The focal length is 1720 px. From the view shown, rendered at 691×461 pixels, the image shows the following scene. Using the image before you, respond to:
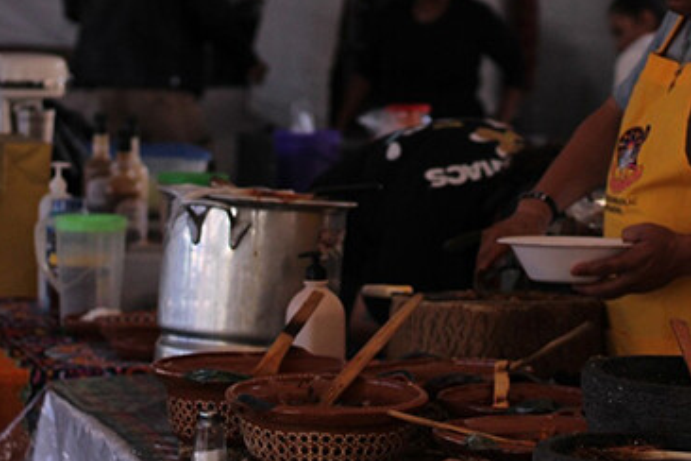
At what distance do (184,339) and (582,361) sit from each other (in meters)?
0.62

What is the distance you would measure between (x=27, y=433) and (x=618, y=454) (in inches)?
60.6

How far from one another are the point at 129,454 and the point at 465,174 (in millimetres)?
1448

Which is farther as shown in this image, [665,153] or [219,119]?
[219,119]

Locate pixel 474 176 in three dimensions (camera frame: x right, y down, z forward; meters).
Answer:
(0.27, -0.11, 3.53)

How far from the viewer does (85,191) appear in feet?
12.6

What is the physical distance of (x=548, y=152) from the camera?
143 inches

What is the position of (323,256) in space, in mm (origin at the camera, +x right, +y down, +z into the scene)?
(-33, 39, 2617)

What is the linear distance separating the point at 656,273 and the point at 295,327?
21.5 inches

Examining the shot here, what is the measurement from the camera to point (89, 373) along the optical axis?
2958 mm

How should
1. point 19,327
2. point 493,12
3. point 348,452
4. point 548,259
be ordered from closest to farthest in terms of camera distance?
point 348,452
point 548,259
point 19,327
point 493,12

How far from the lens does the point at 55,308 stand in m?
3.52

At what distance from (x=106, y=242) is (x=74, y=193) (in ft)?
3.83

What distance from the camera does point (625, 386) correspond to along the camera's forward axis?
163cm

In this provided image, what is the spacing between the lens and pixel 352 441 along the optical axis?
6.38 ft

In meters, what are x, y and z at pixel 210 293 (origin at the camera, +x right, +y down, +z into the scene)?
(-0.21, 0.10, 2.66)

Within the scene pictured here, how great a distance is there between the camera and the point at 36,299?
375 centimetres

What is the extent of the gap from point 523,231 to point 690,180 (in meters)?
0.45

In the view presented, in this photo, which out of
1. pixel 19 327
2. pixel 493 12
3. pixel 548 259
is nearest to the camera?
pixel 548 259

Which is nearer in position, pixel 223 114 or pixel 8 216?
pixel 8 216

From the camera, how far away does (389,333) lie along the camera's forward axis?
7.15ft

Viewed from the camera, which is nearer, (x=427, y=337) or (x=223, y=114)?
(x=427, y=337)

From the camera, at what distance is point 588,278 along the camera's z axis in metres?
2.51
